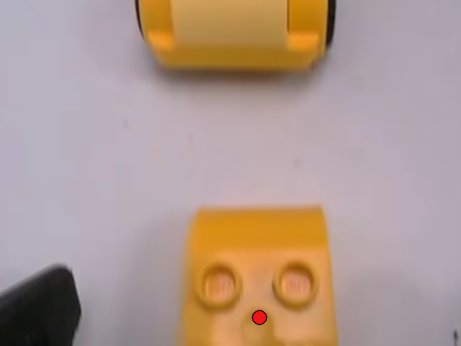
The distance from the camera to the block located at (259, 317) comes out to 9 cm.
